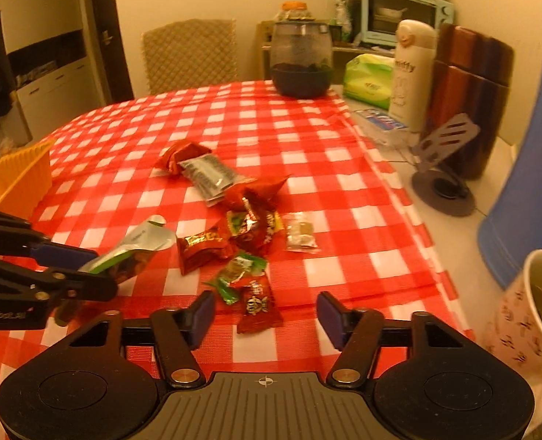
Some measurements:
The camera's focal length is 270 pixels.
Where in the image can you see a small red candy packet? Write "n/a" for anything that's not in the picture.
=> (x=258, y=304)
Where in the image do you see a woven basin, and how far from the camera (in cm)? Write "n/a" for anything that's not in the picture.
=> n/a
